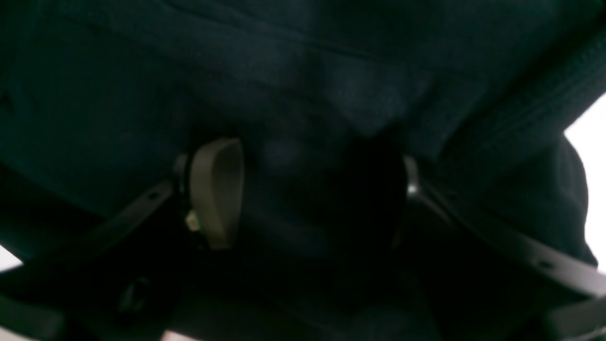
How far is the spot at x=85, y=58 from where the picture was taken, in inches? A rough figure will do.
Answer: ~4 in
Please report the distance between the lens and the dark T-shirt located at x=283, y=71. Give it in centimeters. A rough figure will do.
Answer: ~10 cm
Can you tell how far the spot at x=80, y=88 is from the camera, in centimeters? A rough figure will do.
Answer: ~11 cm
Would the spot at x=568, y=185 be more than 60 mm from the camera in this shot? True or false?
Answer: True
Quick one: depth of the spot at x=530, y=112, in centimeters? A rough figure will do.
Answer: ~8 cm
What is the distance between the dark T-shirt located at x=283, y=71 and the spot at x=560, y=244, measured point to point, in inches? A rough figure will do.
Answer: ~5 in
